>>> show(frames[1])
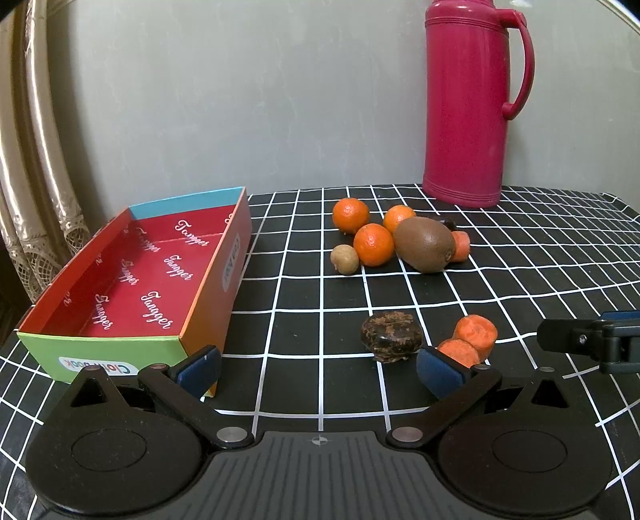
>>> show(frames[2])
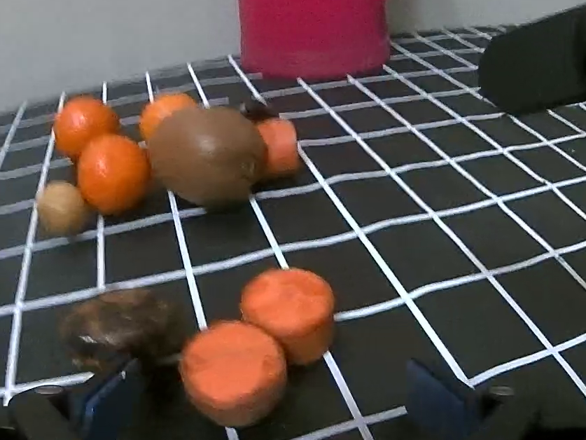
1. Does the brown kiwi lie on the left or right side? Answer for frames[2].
Left
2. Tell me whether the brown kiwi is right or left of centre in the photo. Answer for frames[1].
Right
